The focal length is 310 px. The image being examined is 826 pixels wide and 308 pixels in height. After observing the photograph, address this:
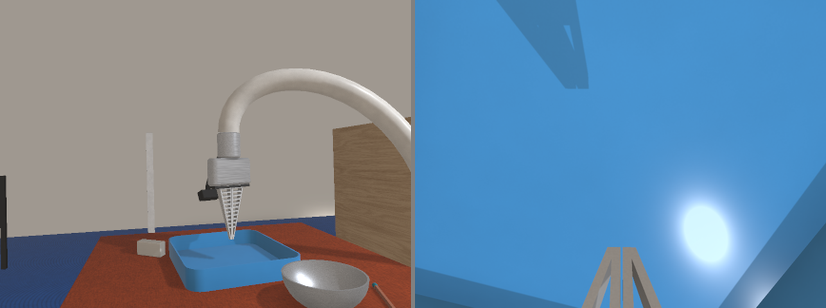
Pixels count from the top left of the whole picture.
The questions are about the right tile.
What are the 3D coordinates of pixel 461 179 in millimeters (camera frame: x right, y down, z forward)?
(-79, 12, 155)

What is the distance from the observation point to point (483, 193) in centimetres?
15.9

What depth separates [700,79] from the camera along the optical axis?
0.434 feet

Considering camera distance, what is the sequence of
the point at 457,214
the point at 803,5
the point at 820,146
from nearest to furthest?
the point at 803,5 → the point at 820,146 → the point at 457,214

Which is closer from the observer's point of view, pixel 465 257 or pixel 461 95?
pixel 461 95

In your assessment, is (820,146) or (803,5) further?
(820,146)

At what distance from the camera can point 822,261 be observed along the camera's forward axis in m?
0.160

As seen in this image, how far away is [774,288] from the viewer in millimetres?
185

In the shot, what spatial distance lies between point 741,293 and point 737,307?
1.3 centimetres

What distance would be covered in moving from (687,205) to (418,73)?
0.138 meters

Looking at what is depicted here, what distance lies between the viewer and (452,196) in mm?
160

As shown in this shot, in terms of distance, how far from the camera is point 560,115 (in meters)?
0.140

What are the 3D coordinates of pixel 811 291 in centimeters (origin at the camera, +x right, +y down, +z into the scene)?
(9.7, 7.0, 16.0)

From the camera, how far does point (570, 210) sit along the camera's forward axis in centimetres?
16.3

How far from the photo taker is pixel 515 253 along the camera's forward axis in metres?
0.177

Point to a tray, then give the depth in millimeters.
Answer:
[615, 150], 148 millimeters

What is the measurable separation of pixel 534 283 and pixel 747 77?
161 millimetres
